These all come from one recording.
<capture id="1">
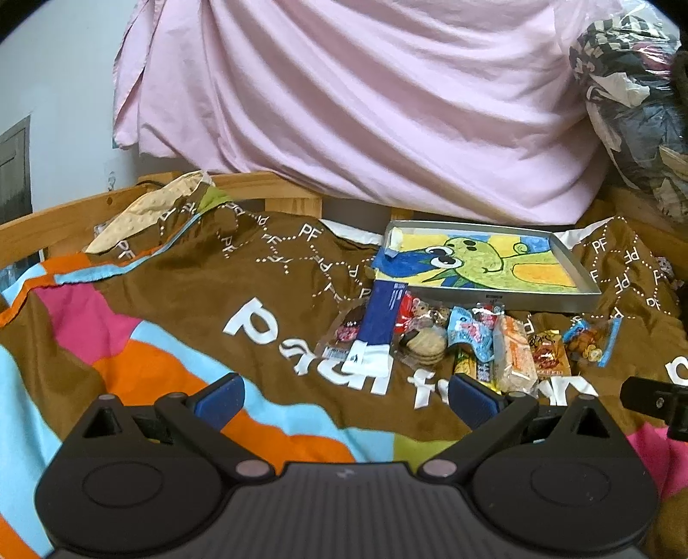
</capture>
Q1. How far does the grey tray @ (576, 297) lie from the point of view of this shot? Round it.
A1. 37 cm

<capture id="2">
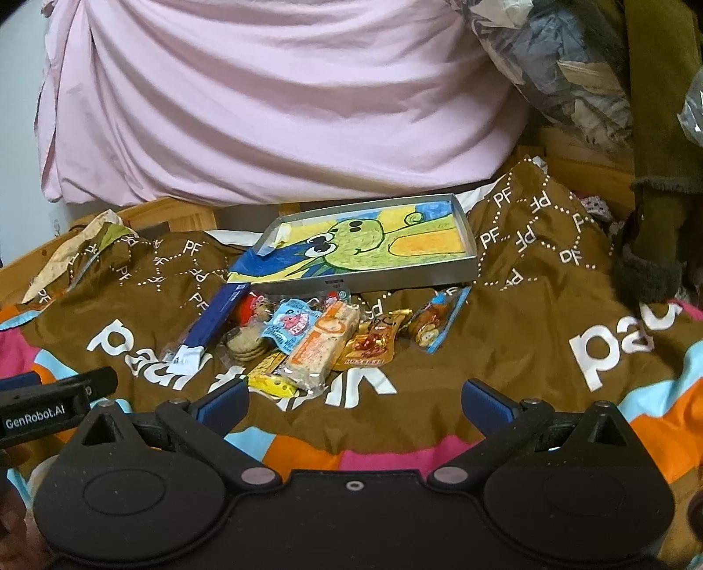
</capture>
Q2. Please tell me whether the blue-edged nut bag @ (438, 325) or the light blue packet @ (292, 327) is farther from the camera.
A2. the light blue packet

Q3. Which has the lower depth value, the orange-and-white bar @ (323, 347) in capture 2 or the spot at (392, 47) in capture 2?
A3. the orange-and-white bar @ (323, 347) in capture 2

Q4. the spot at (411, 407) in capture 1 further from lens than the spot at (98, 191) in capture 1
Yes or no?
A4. no

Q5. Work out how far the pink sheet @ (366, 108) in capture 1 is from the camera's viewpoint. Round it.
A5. 53 cm

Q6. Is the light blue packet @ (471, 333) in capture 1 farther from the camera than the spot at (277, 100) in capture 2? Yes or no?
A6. no

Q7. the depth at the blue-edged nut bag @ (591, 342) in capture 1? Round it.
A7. 30 cm

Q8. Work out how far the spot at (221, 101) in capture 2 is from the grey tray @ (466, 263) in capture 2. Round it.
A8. 56 cm

